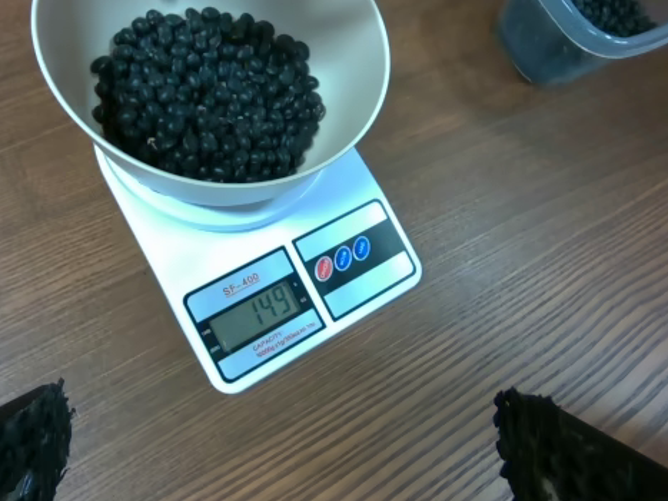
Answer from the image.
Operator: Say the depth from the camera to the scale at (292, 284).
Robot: 27.5 centimetres
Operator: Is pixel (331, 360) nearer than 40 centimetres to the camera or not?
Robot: Yes
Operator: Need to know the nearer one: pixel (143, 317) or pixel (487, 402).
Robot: Pixel (143, 317)
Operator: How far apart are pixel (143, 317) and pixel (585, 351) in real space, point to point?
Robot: 30.3 centimetres
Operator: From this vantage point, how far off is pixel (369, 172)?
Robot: 33.5 centimetres
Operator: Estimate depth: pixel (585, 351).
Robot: 34.4 centimetres
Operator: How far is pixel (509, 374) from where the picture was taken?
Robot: 32.2 centimetres
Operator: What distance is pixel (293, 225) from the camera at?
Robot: 28.2 centimetres
